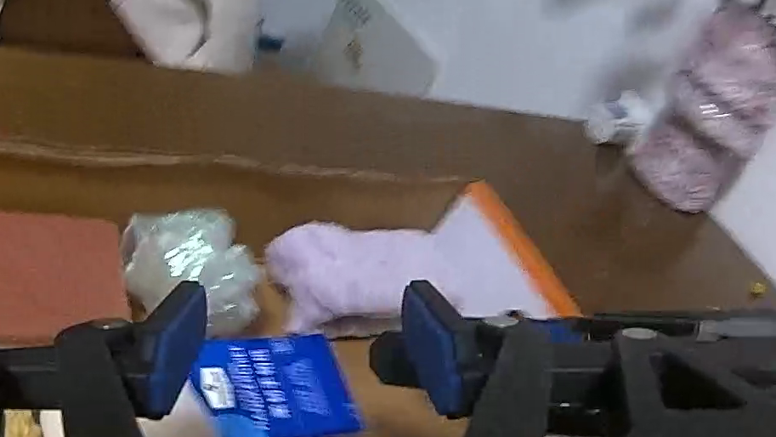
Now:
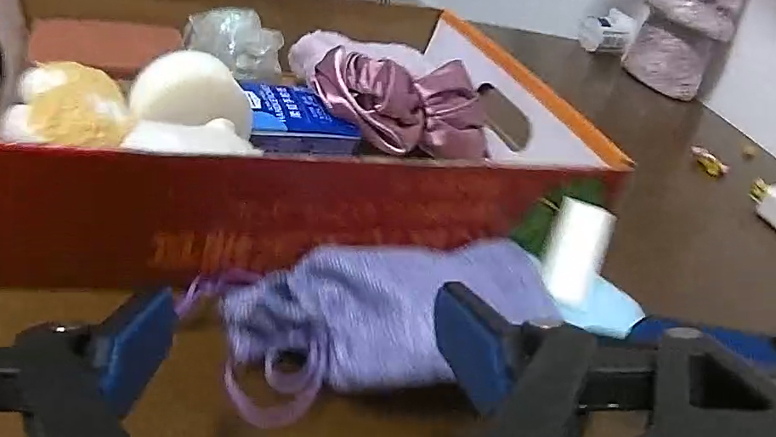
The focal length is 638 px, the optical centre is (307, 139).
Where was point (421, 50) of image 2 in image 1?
[431, 232]
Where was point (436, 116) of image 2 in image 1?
hidden
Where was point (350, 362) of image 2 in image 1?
out of view
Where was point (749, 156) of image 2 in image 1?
[756, 296]
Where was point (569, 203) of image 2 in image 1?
out of view
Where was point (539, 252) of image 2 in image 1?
out of view
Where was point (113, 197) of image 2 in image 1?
out of view
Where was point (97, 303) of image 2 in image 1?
out of view
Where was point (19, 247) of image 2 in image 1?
out of view
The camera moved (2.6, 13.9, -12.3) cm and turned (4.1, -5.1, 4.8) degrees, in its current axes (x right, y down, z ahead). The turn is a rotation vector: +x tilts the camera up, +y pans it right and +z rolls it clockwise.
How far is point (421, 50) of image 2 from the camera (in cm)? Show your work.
Match in image 1: (431, 232)
Lens distortion: small
Without the rotation = (431, 232) rotated by (-4.1, 5.1, -4.8) degrees = (503, 268)
Shift in y = 268 − 50 = 218 px
Pixels from centre = 268 − 139 = 129 px
Depth = (focal length × move down − pixels from centre × move ahead) / shift = (638 × 13.9 − 129 × (-12.3)) / 218 = (8868.2 − (-1586.7)) / 218 = 10454.9 / 218 = 48.0 cm
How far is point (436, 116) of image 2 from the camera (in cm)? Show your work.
Match in image 1: hidden, so can't triangulate
Depth ≈ 38.1 cm
